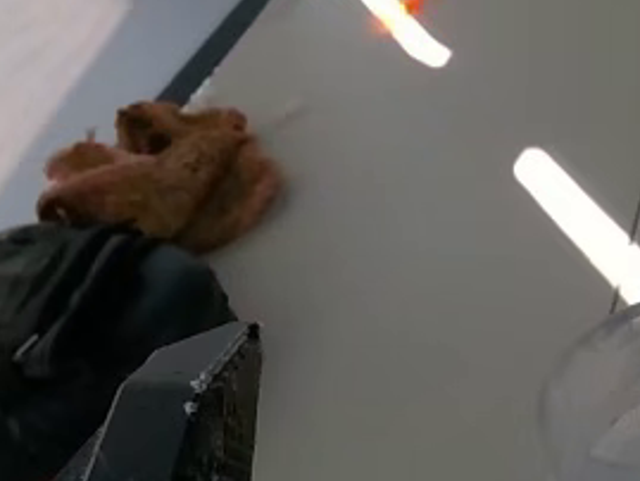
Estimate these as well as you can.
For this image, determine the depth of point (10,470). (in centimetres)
47.2 cm
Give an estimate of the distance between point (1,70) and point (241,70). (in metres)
0.223 m
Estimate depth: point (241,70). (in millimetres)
795 mm
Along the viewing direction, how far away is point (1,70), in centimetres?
85.0 cm
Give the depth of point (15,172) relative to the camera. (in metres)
0.857 m
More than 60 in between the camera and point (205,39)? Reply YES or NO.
NO
